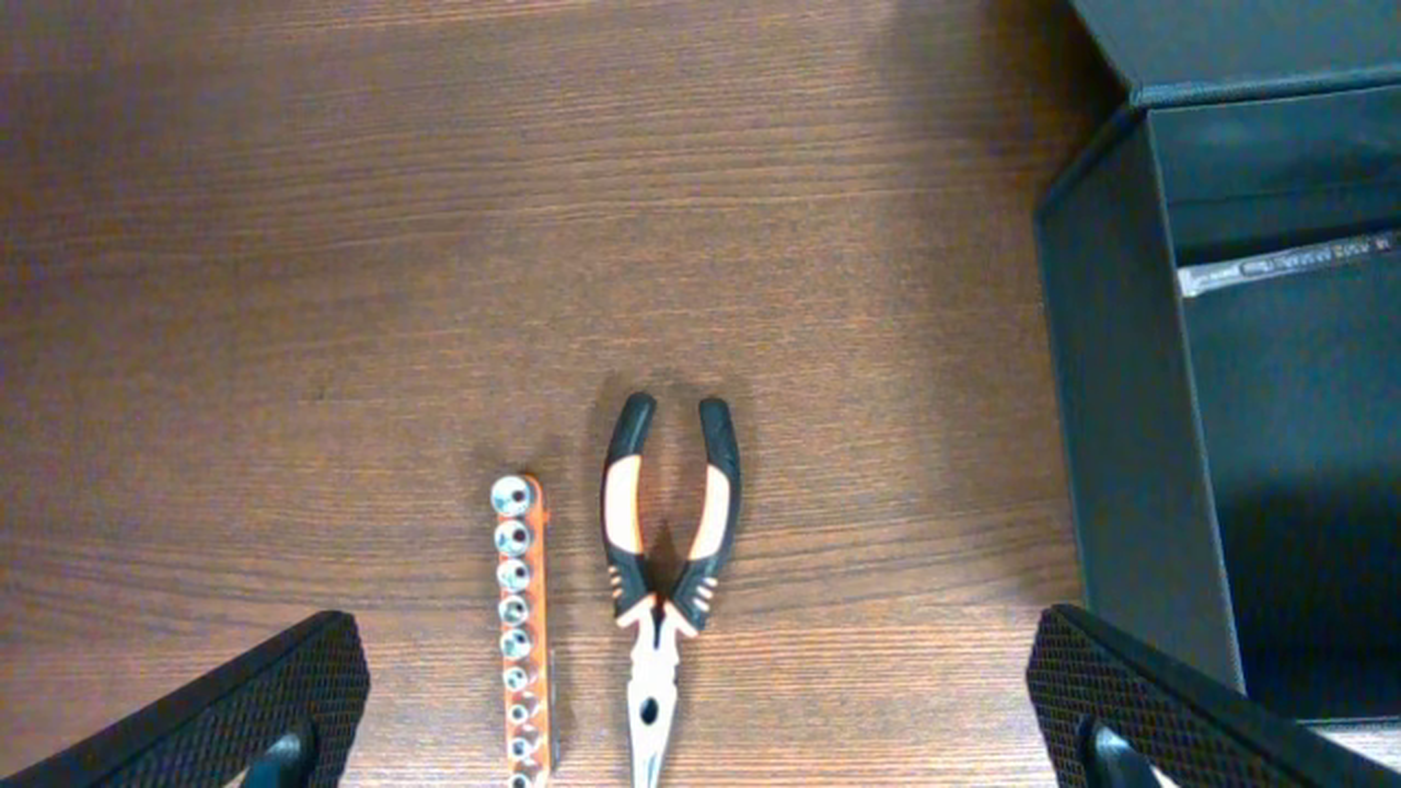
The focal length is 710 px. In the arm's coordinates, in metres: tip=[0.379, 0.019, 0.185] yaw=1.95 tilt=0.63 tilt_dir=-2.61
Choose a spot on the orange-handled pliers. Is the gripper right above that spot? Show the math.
Orange-handled pliers: at (673, 613)
Going straight down, the gripper lands at: (750, 557)
Error right in the picture ≈ -0.028 m
Error up in the picture ≈ -0.020 m
Picture right, in the arm's axes = (cos(yaw), sin(yaw)) = (cos(1.95), sin(1.95)) = (-0.370, 0.929)
Picture up, in the arm's axes = (-sin(yaw), cos(yaw)) = (-0.929, -0.370)
Move = error right × picture right + error up × picture up = -0.028 × (-0.370, 0.929) + (-0.020) × (-0.929, -0.370) = (0.029, -0.019) m
New position = tip + move = (0.379, 0.019) + (0.029, -0.019) = (0.408, 0.000) m
Distance to move = √(0.029² + (-0.019)²) = 0.035 m
Lined up (within 0.02 m)? 0.035 ≥ 0.02, so no
